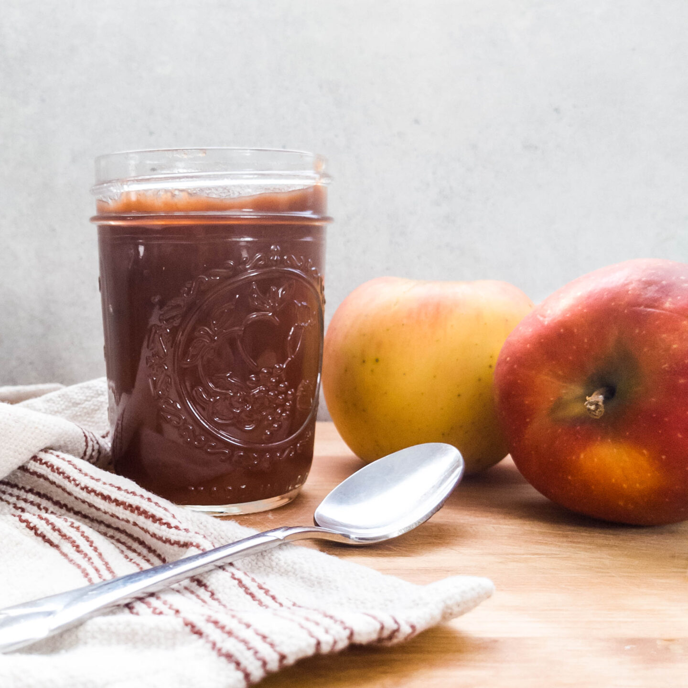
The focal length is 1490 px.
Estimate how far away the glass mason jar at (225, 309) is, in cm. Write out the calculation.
Endpoints: (211, 147), (211, 514)
Physical size ≈ 10.0 cm
Apparent size = 514 − 147 = 367 px
Distance from the camera = focal length × physical size ÷ apparent size = 1490 × 10.0 ÷ 367 = 40.6 cm
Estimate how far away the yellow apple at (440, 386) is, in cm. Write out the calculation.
Endpoints: (334, 313), (528, 313)
Physical size ≈ 5.9 cm
Apparent size = 528 − 334 = 194 px
Distance from the camera = focal length × physical size ÷ apparent size = 1490 × 5.9 ÷ 194 = 45.3 cm
